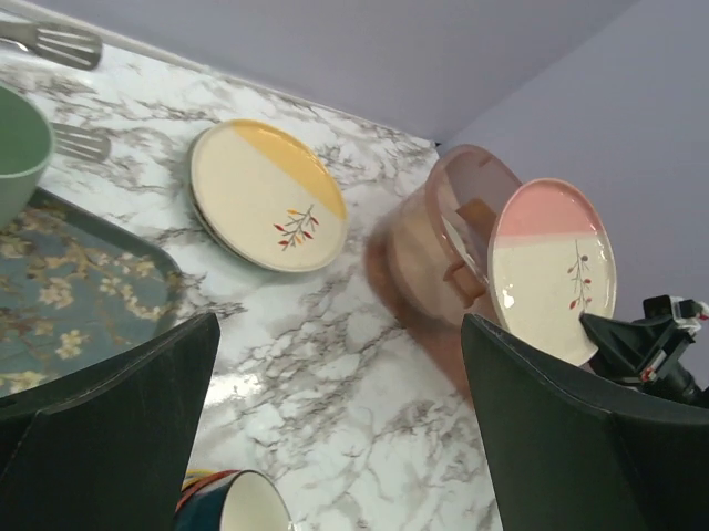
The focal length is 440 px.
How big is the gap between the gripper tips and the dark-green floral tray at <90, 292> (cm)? around 31.2 cm
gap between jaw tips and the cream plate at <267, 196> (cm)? around 39.3 cm
